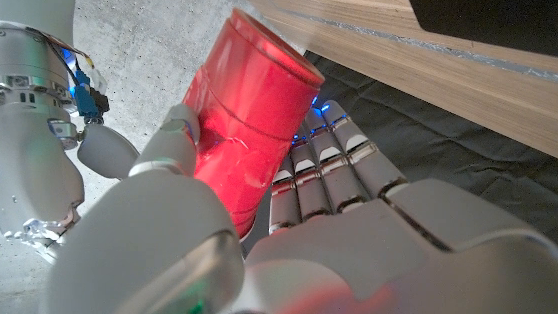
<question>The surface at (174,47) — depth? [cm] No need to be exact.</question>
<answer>80 cm</answer>
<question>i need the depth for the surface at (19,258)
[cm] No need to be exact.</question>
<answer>89 cm</answer>
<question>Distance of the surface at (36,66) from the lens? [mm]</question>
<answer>209 mm</answer>
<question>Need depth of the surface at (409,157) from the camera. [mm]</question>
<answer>584 mm</answer>
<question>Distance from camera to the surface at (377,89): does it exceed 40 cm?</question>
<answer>yes</answer>
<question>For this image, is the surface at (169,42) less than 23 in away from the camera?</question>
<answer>no</answer>
